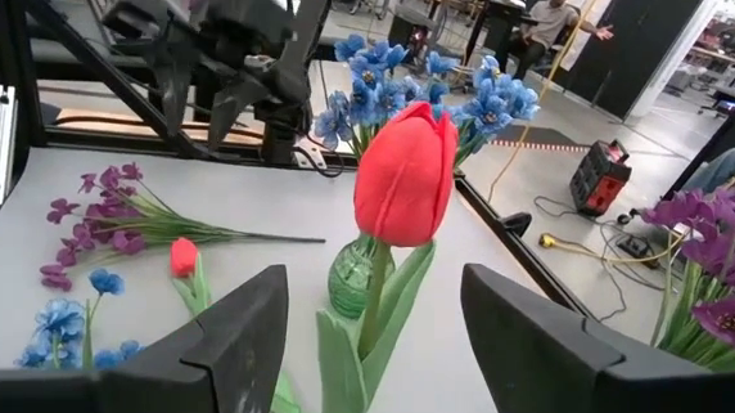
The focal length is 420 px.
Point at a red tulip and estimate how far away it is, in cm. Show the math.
Position in the image: (404, 185)
Endpoints: (385, 240), (429, 104)
Size in pixels = √((429 - 385)² + (240 - 104)²) = 143 px
True size ≈ 4.6 cm
Distance from the camera = focal length · true size / size in pixels = 420 · 4.6 / 143 = 13.5 cm
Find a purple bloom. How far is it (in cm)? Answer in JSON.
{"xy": [718, 315], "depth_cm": 23.1}
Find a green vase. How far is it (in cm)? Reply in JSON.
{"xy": [350, 273], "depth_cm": 46.4}
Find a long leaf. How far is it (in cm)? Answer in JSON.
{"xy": [404, 282], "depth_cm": 16.1}
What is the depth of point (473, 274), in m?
0.099
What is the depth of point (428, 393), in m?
0.438
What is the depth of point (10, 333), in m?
0.380
